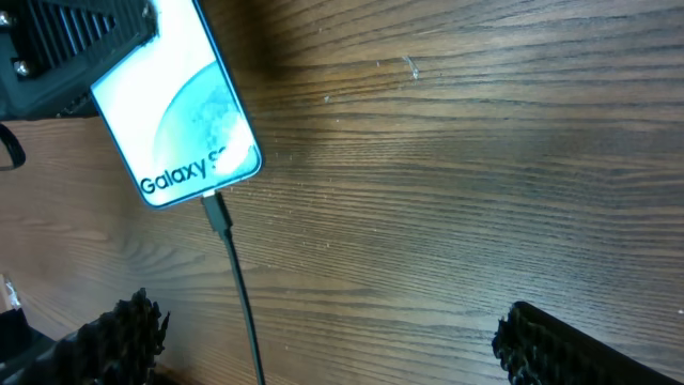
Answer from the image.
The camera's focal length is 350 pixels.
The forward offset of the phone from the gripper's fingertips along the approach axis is 10.5 cm.
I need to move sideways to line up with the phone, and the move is 8.8 cm left.
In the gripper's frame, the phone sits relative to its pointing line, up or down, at 4.3 cm up.
